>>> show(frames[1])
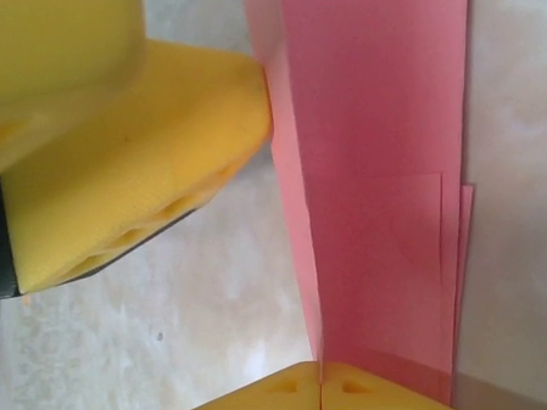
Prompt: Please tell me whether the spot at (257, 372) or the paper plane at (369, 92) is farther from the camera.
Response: The spot at (257, 372).

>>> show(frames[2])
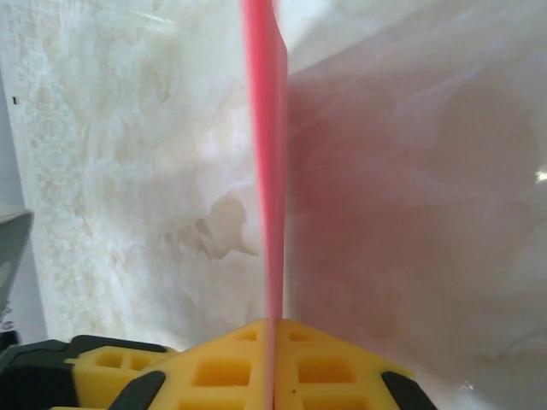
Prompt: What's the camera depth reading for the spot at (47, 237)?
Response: 0.418 m.

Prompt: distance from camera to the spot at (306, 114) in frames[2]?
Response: 0.111 m.

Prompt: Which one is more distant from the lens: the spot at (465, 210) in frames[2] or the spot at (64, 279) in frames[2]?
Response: The spot at (64, 279) in frames[2].

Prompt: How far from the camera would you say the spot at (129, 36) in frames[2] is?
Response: 0.192 m.

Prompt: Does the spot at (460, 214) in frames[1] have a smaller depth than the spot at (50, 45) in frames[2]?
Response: Yes.

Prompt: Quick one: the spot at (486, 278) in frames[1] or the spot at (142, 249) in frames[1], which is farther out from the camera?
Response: The spot at (142, 249) in frames[1].

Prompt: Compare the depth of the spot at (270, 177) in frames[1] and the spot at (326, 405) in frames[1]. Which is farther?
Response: The spot at (270, 177) in frames[1].

